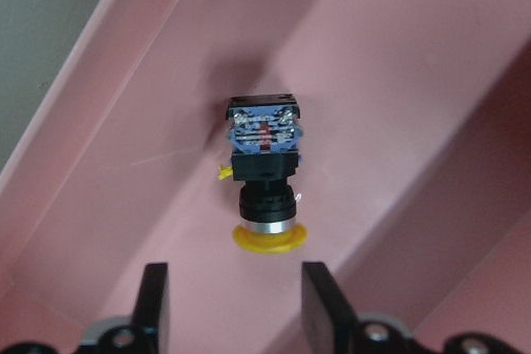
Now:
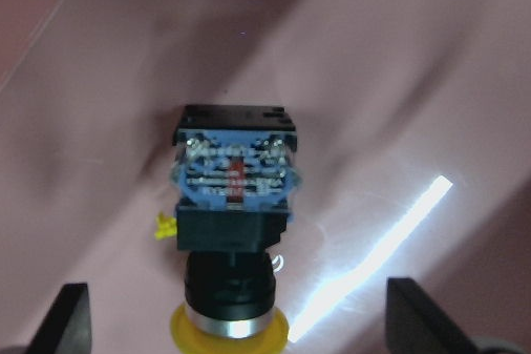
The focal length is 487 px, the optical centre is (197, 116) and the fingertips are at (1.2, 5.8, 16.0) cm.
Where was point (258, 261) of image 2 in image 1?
[283, 185]
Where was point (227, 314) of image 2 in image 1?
[267, 218]
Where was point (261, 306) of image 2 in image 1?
[287, 213]
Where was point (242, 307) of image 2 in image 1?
[276, 213]
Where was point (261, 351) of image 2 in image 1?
[290, 240]
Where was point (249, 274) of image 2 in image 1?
[277, 194]
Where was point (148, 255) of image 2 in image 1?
[214, 198]
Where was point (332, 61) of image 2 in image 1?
[318, 64]
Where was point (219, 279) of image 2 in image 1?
[260, 197]
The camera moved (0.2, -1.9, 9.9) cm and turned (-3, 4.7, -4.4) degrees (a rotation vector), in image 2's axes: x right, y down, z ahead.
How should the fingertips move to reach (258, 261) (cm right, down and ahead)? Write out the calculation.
Match in image 1: (283, 185)
Lens distortion: small
Corrected for the turn = (283, 185) rotated by (3, -4.7, 4.4) degrees = (237, 163)
Disparity in y = 163 - 261 = -98 px
Pixels from centre = 163 - 116 = 47 px
Depth = (focal length * move down - pixels from centre * move ahead) / disparity = (487 * (-1.9) - 47 * 9.9) / (-98) = (-925.3 - 465.3) / (-98) = -1390.6 / (-98) = 14.2 cm
Right of the camera = (x - centre x) * depth / focal length = (258 - 197) * 14.2 / 487 = 1.8 cm
Down from the camera = (y - centre y) * depth / focal length = (261 - 116) * 14.2 / 487 = 4.2 cm
Offset = (right, down, depth) - fingertips = (1.8, 4.2, 14.2) - (1.2, 5.8, 16.0) = (0.6, -1.6, -1.8) cm
Would closing now pinch that exact spot? maybe
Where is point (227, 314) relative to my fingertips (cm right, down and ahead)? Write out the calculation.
Match in image 1: (267, 218)
Lens distortion: small
Corrected for the turn = (267, 218) rotated by (3, -4.7, 4.4) degrees = (219, 194)
Disparity in y = 194 - 314 = -120 px
Pixels from centre = 194 - 116 = 78 px
Depth = (focal length * move down - pixels from centre * move ahead) / disparity = (487 * (-1.9) - 78 * 9.9) / (-120) = (-925.3 - 772.2) / (-120) = -1697.5 / (-120) = 14.1 cm
Right of the camera = (x - centre x) * depth / focal length = (227 - 197) * 14.1 / 487 = 0.9 cm
Down from the camera = (y - centre y) * depth / focal length = (314 - 116) * 14.1 / 487 = 5.7 cm
Offset = (right, down, depth) - fingertips = (0.9, 5.7, 14.1) - (1.2, 5.8, 16.0) = (-0.3, -0.1, -1.9) cm
Would closing now pinch that exact spot? yes
